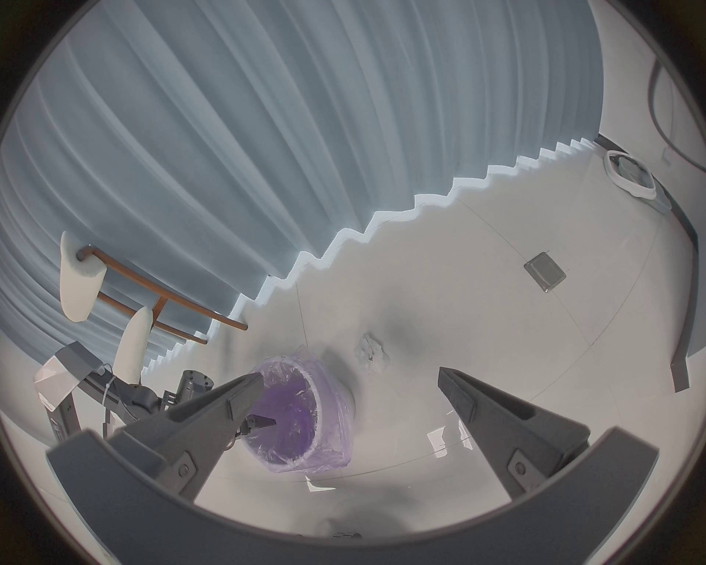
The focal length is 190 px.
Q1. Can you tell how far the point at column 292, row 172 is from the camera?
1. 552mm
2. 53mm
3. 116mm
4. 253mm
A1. 1.

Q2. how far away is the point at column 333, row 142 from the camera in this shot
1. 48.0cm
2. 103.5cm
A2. 1.

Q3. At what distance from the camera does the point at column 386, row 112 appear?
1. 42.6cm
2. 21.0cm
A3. 1.

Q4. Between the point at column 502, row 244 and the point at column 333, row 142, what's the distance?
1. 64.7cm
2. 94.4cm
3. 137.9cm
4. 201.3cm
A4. 1.

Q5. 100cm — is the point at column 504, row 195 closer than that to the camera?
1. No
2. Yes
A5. 2.

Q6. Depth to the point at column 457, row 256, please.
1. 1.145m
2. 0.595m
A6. 2.

